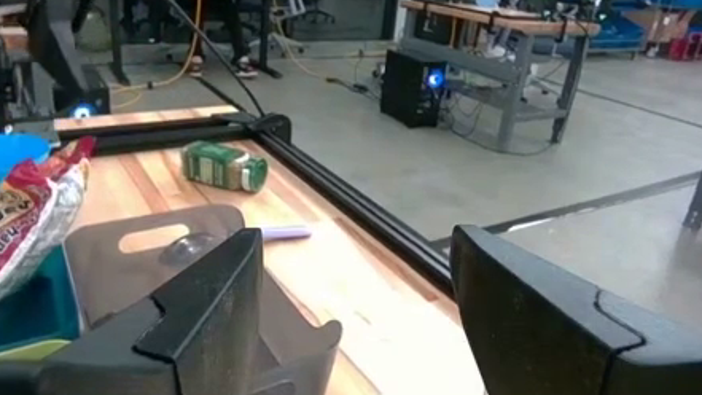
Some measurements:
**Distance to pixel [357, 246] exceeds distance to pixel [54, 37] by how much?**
Close to 0.218 metres.

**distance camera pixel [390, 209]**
Approximately 2.531 metres.

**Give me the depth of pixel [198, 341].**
0.066 metres from the camera.

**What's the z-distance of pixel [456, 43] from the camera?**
Depth: 3.524 metres.

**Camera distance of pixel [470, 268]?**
Pixel [470, 268] sits about 0.099 metres away.

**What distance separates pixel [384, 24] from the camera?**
5.629 metres or so.

